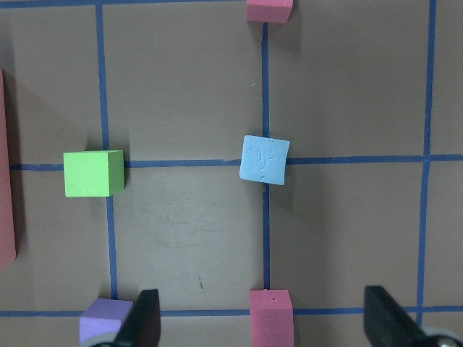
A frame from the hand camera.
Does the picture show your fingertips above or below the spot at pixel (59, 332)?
above

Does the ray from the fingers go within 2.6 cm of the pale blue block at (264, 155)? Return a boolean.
false

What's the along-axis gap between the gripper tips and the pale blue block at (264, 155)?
29.3 cm

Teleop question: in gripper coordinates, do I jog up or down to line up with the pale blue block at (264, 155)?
up

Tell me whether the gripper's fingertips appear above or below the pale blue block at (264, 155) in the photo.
below

